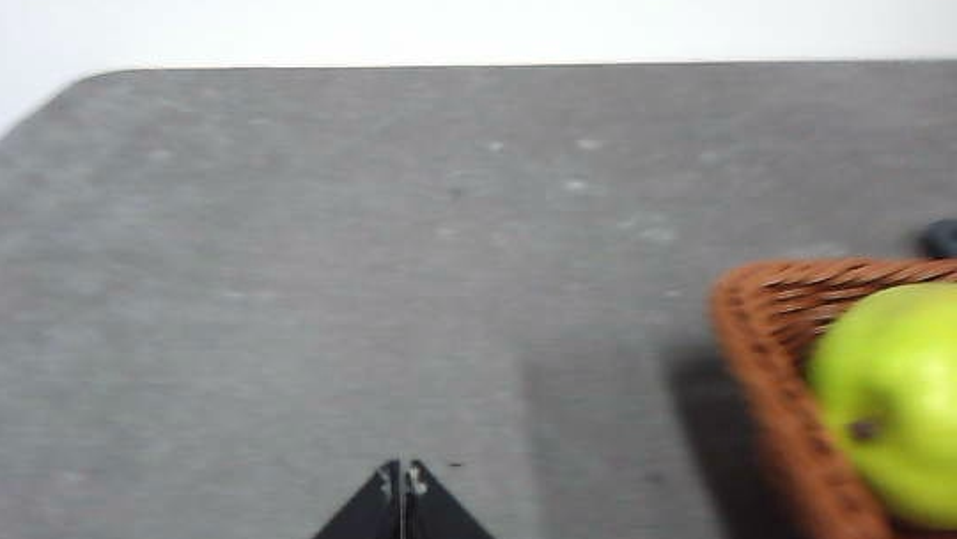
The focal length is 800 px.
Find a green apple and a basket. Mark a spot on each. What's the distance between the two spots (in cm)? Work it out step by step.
Green apple: pixel (895, 396), depth ≈ 22.5 cm
Basket: pixel (780, 414), depth ≈ 22.6 cm
Gap across the image ≈ 3.2 cm
Depth gap = 22.6 − 22.5 = 0.1 cm
Total distance = √(gap across the image² + depth gap²) = √(3.2² + 0.1²) = 3.2 cm
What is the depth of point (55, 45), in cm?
72.4
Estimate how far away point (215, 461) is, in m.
0.305
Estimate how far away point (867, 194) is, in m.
0.495
